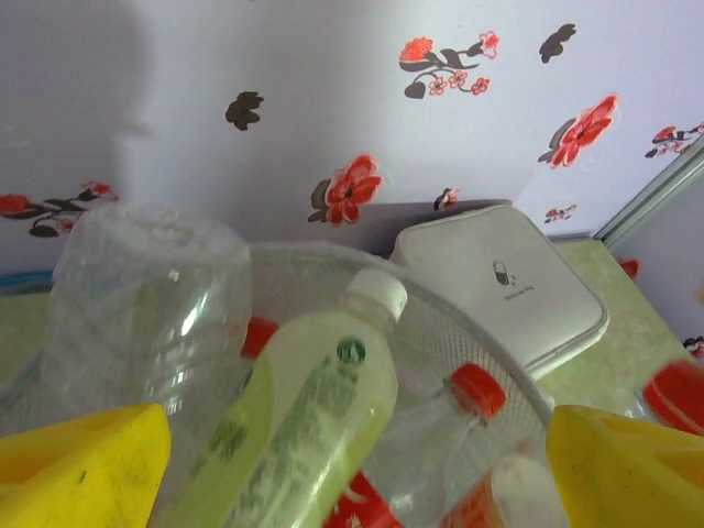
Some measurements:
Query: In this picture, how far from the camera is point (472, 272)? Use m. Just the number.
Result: 0.545
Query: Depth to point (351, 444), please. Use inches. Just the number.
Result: 6.3
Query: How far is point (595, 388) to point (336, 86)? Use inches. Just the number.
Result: 21.1
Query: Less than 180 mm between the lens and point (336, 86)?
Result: No
